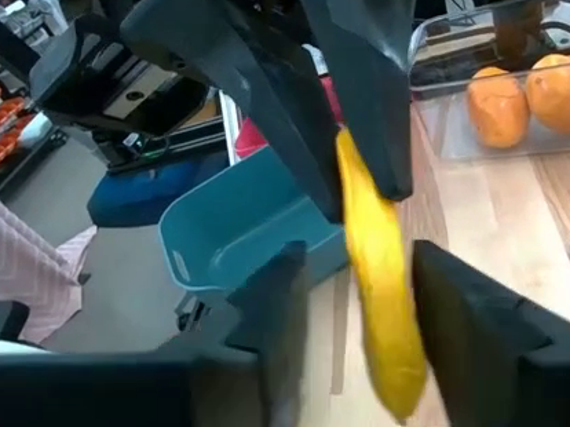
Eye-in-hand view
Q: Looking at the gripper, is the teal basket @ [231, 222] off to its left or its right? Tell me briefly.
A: Left.
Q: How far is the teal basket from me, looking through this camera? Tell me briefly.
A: 492 mm, roughly.
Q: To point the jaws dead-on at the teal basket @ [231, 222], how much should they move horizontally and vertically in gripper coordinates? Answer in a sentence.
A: The gripper should go 105 mm left and 153 mm down.
